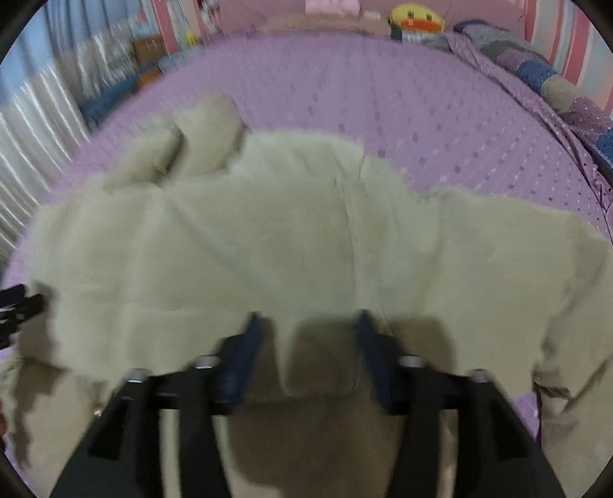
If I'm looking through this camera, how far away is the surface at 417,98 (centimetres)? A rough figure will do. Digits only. 35
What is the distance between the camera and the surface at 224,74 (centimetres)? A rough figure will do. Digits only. 47
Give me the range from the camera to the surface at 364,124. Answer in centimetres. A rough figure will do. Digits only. 30
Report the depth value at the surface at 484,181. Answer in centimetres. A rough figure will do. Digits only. 24
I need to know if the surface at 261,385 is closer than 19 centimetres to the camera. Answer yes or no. Yes.
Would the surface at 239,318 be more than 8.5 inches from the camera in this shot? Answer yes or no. No.
